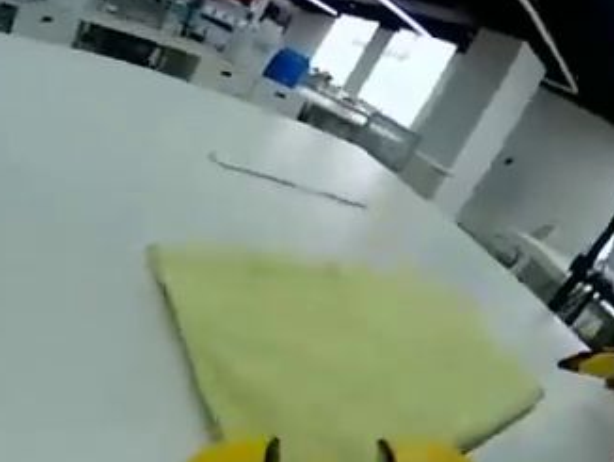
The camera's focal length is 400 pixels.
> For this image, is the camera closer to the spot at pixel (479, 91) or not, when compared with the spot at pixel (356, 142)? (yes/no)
no
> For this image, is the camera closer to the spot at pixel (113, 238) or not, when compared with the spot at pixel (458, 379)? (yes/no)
yes
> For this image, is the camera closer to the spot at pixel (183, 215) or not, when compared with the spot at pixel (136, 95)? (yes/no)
yes
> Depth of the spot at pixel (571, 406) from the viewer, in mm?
approx. 399 mm
